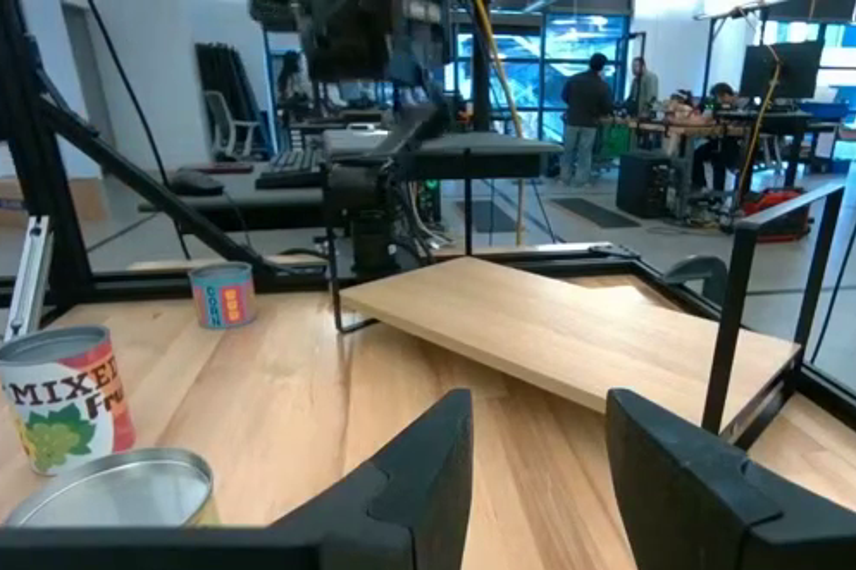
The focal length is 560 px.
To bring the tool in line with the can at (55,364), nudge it left.
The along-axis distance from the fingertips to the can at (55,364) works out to 23 centimetres.
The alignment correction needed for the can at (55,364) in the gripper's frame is 29 centimetres to the left and 10 centimetres down.
